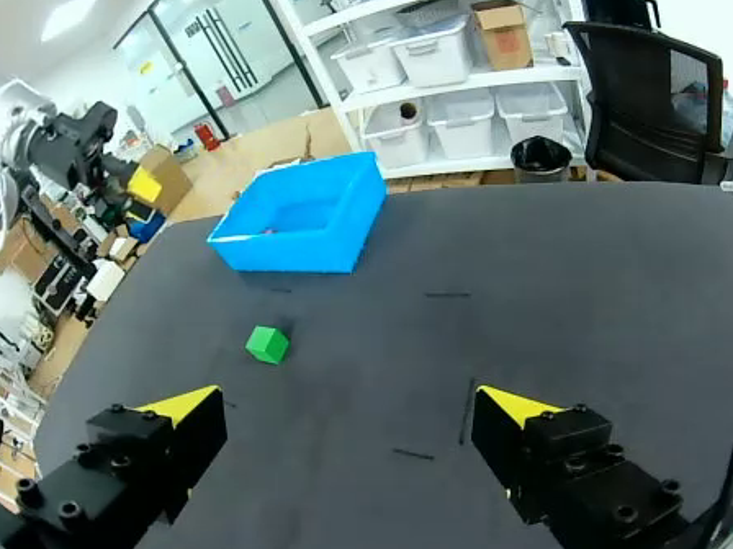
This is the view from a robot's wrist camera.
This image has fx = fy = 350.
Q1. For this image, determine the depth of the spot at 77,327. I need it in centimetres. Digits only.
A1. 224.4

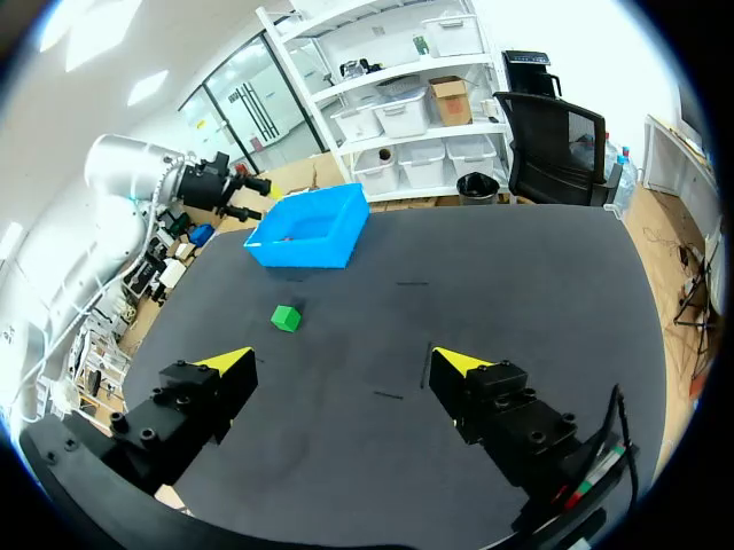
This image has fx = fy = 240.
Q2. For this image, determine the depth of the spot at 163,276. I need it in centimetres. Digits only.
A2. 210.1

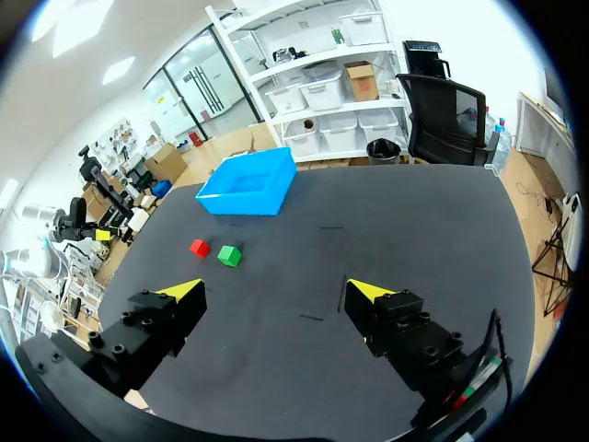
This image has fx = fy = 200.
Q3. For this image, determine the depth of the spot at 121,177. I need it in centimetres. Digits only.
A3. 290.0

